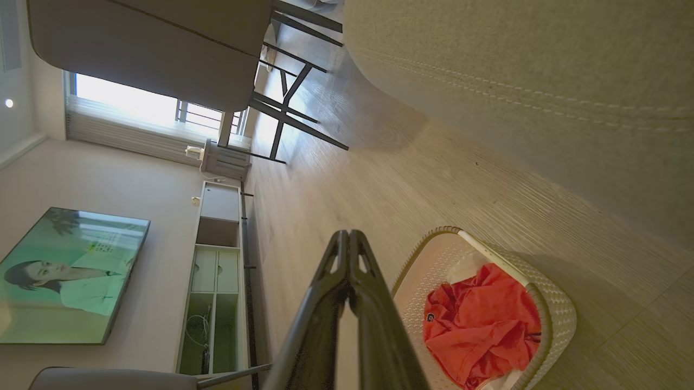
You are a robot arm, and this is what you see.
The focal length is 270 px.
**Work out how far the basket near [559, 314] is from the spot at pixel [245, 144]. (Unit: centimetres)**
387.5 centimetres

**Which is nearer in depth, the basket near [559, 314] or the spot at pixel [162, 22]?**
the basket near [559, 314]

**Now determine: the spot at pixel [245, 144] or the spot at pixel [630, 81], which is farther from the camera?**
the spot at pixel [245, 144]

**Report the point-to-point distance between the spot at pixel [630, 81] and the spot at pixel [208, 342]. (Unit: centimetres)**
208.9 centimetres

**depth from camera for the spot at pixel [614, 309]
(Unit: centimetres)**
33.5 centimetres

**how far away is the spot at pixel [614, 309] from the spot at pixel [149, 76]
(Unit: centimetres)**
110.7 centimetres

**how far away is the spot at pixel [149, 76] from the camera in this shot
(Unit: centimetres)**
74.2 centimetres

